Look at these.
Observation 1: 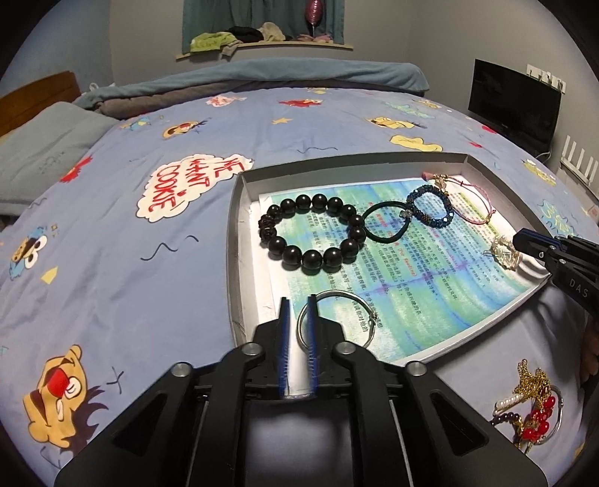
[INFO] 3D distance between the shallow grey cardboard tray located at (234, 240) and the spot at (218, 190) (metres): 0.110
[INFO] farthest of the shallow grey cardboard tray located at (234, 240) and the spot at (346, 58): spot at (346, 58)
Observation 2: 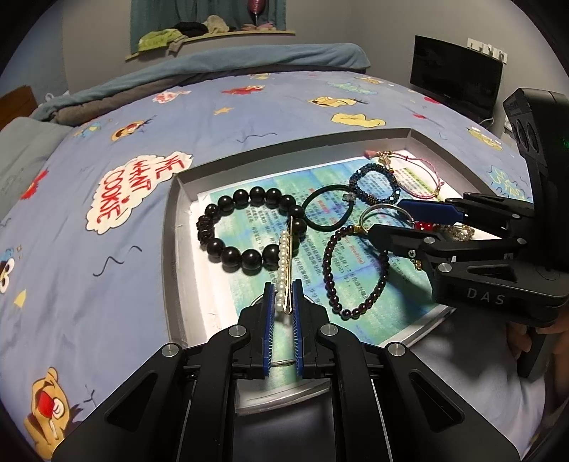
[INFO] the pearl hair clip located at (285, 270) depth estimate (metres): 0.136
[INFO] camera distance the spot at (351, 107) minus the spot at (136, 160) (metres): 0.137
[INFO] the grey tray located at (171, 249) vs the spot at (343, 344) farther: grey tray located at (171, 249)
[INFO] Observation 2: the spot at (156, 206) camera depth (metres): 0.192
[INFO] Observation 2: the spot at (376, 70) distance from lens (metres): 1.527
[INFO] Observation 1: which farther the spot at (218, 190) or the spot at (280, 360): spot at (218, 190)
